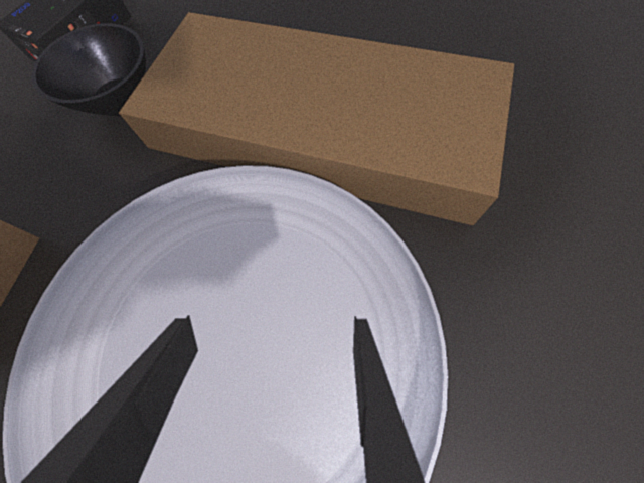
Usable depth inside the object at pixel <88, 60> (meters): 0.032 metres
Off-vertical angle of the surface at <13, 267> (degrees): 0 deg
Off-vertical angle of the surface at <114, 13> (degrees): 0 deg
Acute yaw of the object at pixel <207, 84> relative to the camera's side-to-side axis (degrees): 17 deg
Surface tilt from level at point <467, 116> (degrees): 0 deg
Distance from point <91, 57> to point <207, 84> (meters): 0.125 metres
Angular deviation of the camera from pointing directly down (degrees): 23 deg
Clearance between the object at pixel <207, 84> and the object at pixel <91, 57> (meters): 0.007 metres
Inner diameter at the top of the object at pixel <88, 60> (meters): 0.078 metres
